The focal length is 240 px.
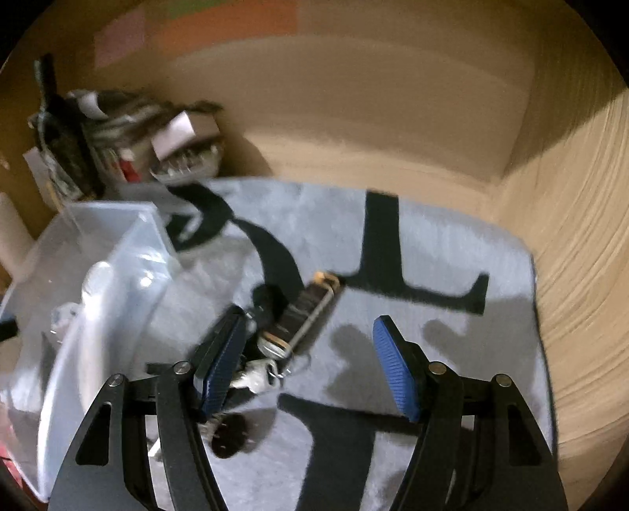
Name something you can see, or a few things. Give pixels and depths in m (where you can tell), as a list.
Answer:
- bin (118, 244)
- grey mat (433, 244): 0.241 m

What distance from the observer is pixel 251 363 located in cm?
16.1

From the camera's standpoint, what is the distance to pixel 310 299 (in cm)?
18.8

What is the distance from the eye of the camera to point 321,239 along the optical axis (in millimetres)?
244

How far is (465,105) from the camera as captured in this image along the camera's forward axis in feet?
0.708

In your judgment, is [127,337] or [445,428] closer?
[445,428]

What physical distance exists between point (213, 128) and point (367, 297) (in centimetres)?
30.3

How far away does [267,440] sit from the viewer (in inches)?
5.00

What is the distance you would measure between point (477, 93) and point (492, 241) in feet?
0.635

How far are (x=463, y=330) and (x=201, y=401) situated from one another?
8.33 inches

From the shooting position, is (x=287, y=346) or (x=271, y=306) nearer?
(x=287, y=346)

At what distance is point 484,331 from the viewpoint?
0.177 meters

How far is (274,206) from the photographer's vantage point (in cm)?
27.5

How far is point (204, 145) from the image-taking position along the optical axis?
28.6 cm

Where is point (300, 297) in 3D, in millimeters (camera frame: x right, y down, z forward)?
(-6, 28, 189)

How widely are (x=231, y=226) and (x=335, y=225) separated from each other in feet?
0.366

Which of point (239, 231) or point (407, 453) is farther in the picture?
point (239, 231)

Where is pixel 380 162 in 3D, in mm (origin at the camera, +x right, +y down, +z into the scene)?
(102, -139, 314)
